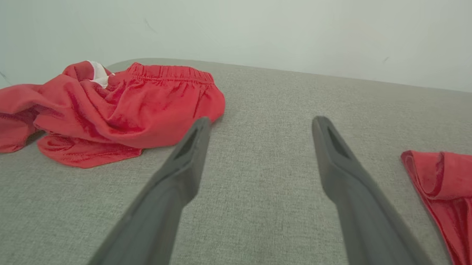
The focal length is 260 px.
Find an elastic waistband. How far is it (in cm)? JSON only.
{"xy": [154, 71], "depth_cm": 26.7}
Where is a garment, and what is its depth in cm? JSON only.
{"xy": [109, 115], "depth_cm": 24.1}
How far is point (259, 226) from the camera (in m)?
0.203
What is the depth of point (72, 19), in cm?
61.8
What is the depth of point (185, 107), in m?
0.257
